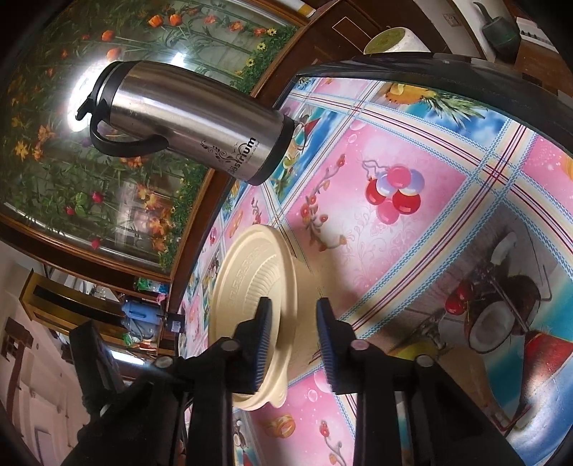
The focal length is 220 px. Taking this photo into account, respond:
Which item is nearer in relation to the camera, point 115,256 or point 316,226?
point 316,226

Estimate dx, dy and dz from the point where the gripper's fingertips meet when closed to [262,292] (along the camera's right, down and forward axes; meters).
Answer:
(-0.030, 0.008, 0.080)

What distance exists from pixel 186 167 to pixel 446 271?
4.018 ft

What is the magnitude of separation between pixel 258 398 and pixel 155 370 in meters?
0.067

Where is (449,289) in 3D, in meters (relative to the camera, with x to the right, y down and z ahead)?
(0.073, 0.020, 0.082)

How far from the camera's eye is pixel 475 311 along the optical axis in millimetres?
68

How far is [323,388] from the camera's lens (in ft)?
0.407

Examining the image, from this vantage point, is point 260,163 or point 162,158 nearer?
point 260,163

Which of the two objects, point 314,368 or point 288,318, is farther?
point 314,368

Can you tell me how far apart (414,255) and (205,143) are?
0.263 meters

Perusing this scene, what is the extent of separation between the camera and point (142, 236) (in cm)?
117.8

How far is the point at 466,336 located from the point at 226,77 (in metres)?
1.223

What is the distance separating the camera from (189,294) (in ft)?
1.779

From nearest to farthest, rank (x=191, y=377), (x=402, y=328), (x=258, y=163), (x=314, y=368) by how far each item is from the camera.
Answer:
(x=191, y=377)
(x=402, y=328)
(x=314, y=368)
(x=258, y=163)

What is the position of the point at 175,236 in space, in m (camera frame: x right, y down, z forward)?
(-0.734, -0.061, 1.243)

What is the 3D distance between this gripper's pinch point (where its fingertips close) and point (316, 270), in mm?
44

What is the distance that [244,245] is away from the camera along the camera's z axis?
0.192m

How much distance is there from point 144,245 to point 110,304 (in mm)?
1208

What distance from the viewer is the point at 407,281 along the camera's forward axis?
0.337 feet

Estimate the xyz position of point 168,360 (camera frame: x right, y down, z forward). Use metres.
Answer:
(-0.048, 0.044, 0.067)

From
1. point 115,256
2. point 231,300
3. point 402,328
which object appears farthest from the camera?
point 115,256

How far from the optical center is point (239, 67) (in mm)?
802

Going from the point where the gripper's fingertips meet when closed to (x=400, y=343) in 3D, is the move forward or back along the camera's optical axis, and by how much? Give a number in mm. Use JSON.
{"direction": "back", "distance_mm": 34}

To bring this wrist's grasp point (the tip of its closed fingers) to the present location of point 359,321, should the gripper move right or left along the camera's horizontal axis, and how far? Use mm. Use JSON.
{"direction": "right", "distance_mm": 38}

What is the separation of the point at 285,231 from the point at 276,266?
3.8 cm

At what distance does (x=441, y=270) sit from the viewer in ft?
0.290

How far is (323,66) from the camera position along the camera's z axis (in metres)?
0.257
